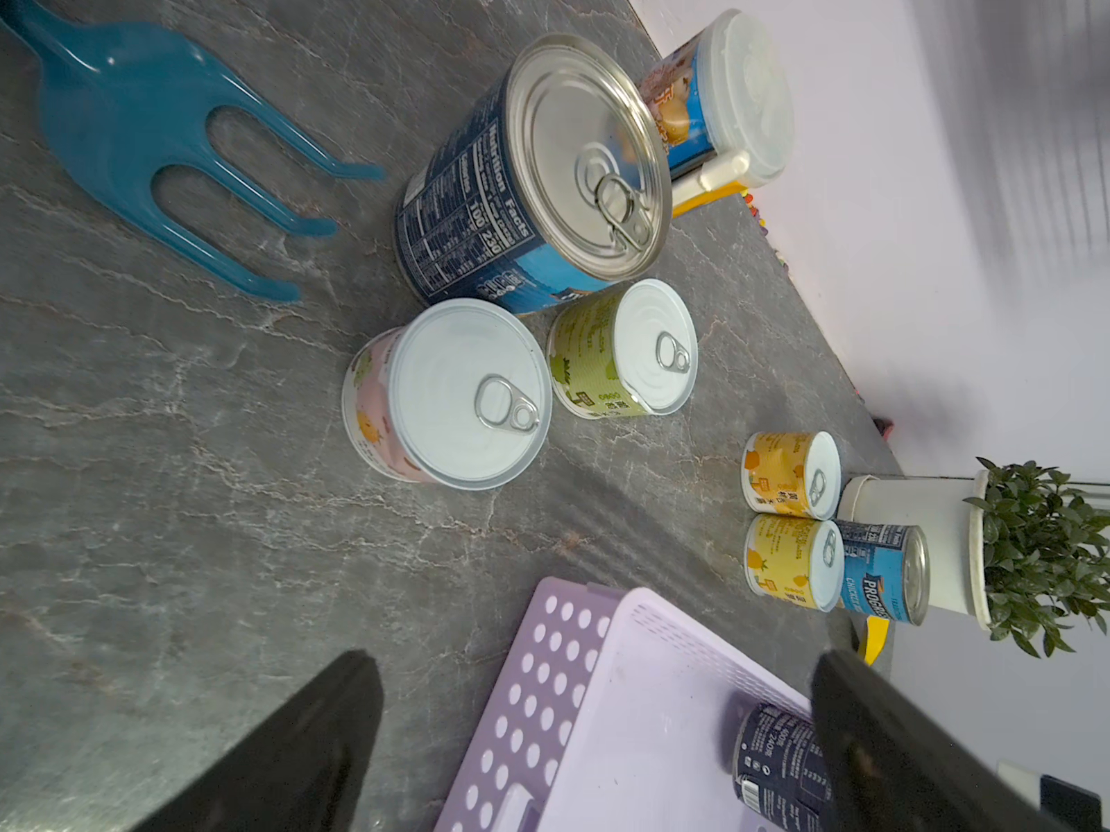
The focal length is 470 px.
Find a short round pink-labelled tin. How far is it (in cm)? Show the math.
Pixel: (446, 388)
Edge pixels: (435, 481), (460, 299)
Apparent span = sqrt((460 - 435)^2 + (481 - 299)^2) = 184 px
Real span: about 7.0 cm
Depth = focal length * real span / apparent span = 470 * 7.0 / 184 = 17.9 cm
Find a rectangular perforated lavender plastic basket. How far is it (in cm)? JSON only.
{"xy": [621, 697], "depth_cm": 32.6}
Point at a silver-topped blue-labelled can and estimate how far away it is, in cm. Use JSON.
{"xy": [534, 212], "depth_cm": 16.0}
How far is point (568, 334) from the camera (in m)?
0.28
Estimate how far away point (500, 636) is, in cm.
26.8
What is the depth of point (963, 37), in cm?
34.8
